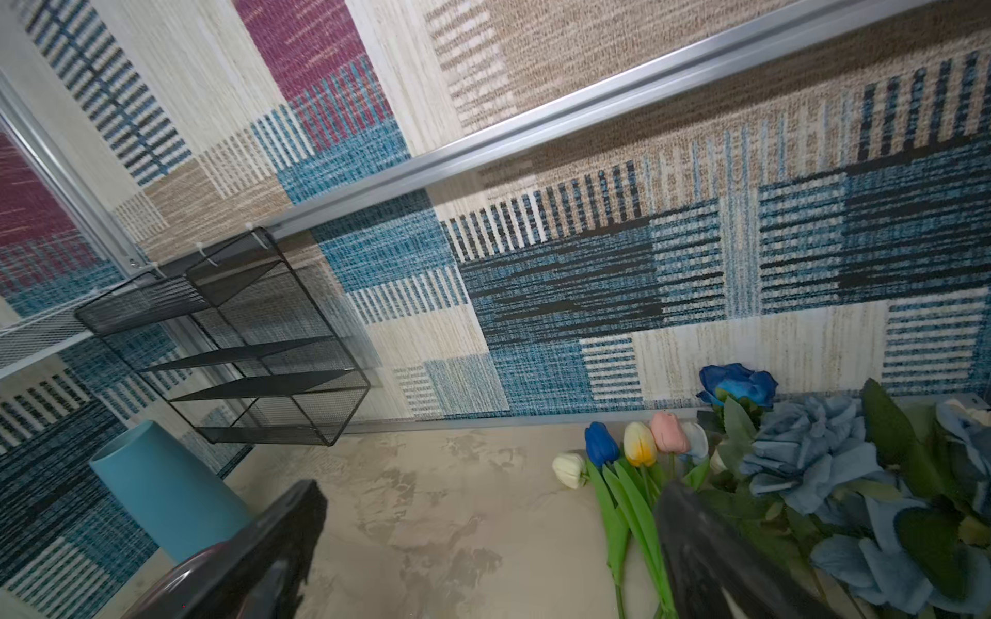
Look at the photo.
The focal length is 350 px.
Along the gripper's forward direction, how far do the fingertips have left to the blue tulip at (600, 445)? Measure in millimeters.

221 mm.

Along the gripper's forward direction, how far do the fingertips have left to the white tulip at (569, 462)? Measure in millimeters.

232 mm.

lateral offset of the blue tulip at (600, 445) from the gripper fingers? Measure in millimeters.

127 mm to the right.

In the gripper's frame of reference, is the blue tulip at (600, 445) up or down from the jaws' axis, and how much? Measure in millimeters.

220 mm down.

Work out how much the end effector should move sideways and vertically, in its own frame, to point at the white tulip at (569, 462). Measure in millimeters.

98 mm to the right, 259 mm down.

